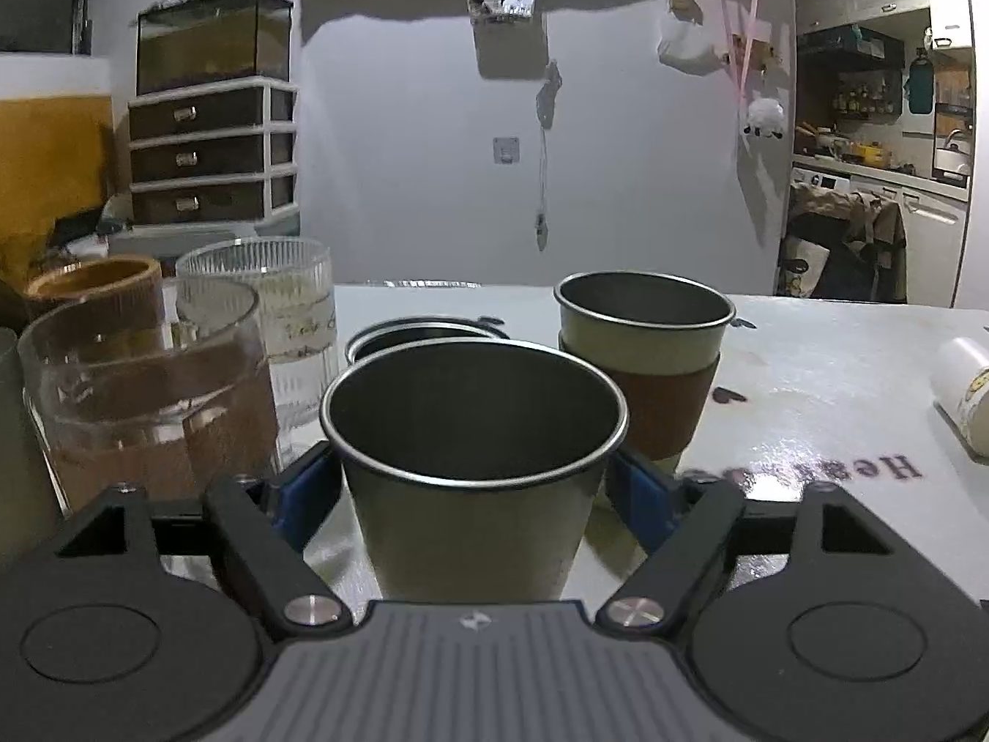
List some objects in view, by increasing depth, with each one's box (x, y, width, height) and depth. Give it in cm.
- clear glass cup: [19, 277, 260, 233], 11.9 cm
- brown cup: [25, 255, 138, 78], 17.7 cm
- cup with brown sleeve: [555, 271, 180, 200], 21.4 cm
- clear glass cup: [176, 237, 162, 226], 22.3 cm

